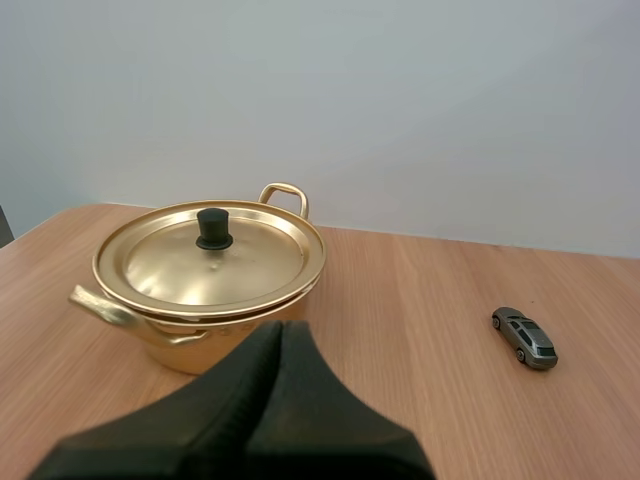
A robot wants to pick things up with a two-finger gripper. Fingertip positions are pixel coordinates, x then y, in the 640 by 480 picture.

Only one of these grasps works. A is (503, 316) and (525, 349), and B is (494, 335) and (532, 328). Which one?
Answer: B

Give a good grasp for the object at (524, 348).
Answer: [[490, 311], [549, 378]]

